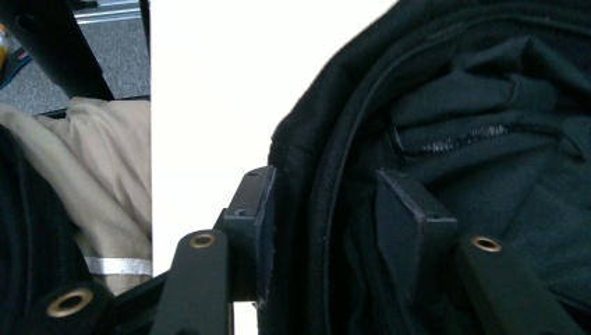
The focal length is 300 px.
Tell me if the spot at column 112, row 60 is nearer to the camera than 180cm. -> Yes.
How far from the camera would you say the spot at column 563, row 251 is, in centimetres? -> Maybe 11.3cm.
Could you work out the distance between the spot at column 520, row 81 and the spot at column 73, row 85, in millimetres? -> My estimate is 476mm.
